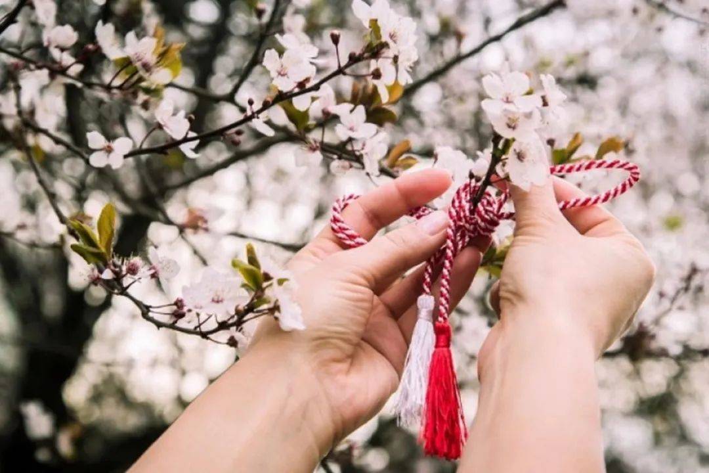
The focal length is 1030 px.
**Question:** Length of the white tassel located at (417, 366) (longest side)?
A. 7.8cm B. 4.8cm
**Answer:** A

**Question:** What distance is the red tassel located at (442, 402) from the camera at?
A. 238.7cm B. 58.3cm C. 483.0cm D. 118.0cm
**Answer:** B

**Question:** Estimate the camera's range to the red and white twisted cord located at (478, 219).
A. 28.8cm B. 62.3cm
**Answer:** B

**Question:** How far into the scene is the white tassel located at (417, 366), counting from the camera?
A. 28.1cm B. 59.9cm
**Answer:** B

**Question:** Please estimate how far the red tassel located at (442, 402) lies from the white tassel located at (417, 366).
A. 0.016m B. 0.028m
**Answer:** B

